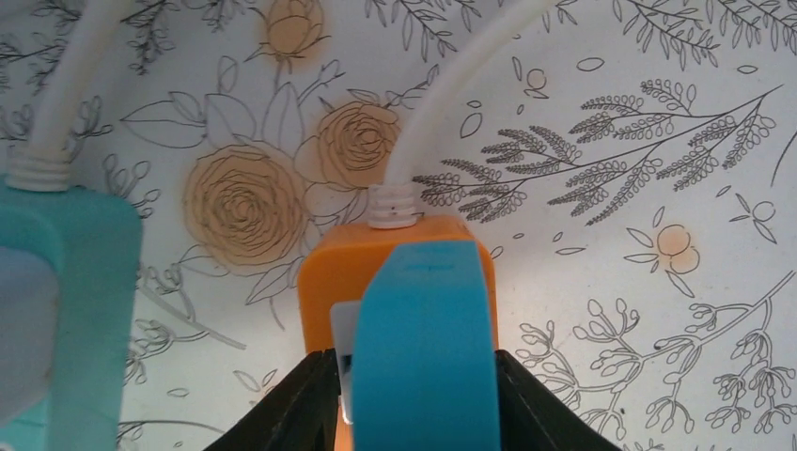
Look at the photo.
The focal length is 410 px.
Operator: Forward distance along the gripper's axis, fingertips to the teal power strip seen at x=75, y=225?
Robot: 0.020 meters
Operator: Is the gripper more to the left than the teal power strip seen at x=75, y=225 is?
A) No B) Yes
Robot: A
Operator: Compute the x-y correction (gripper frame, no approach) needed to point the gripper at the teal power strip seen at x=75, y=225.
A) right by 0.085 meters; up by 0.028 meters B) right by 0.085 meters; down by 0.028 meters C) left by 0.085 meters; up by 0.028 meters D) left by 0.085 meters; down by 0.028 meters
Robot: C
